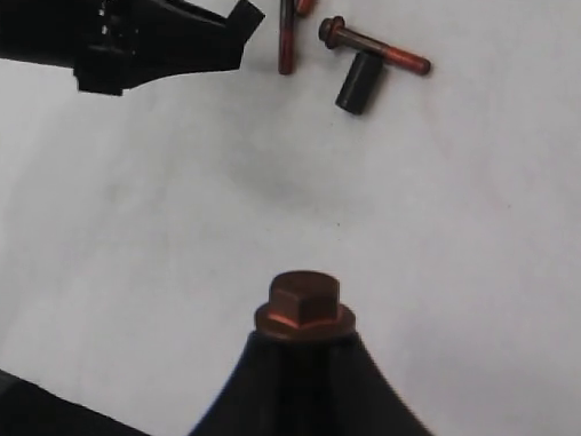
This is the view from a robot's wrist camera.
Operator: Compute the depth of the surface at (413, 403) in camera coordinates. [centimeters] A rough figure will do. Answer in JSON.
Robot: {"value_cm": 31}
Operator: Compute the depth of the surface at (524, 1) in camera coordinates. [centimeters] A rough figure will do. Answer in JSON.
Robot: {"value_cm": 31}
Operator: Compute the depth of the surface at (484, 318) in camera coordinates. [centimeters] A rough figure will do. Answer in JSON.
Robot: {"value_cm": 30}
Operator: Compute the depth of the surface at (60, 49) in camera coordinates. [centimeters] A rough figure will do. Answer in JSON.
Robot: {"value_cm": 25}
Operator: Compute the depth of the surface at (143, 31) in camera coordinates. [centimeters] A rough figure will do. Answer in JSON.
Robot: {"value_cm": 27}
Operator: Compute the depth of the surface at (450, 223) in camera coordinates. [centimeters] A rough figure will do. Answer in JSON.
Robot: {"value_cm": 31}
